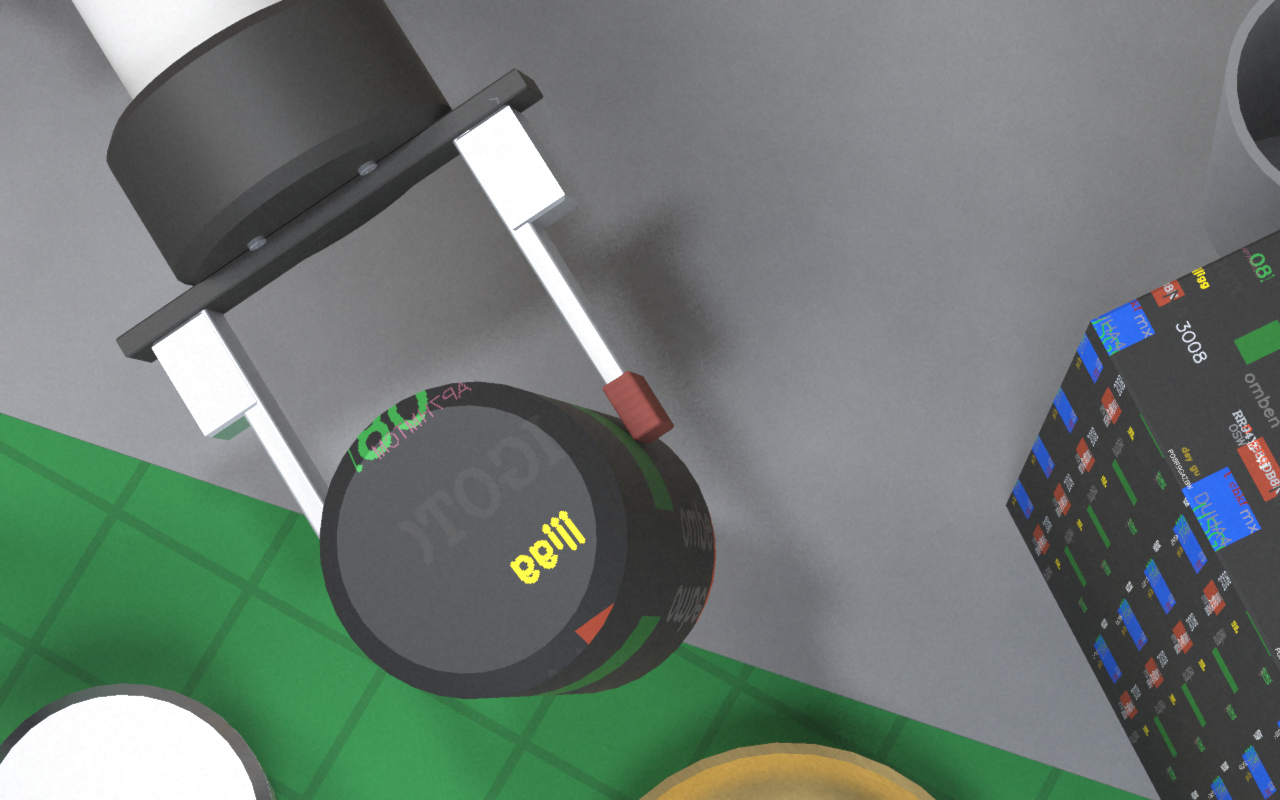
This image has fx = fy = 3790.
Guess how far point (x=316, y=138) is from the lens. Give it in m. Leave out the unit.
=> 0.922
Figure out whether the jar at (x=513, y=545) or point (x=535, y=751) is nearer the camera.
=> jar at (x=513, y=545)
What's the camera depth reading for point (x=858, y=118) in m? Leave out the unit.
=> 1.124
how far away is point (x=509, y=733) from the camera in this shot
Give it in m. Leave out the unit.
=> 1.080
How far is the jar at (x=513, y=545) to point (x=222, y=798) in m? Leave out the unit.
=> 0.201
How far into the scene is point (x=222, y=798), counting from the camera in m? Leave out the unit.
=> 1.040
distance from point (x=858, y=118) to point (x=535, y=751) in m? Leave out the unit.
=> 0.211
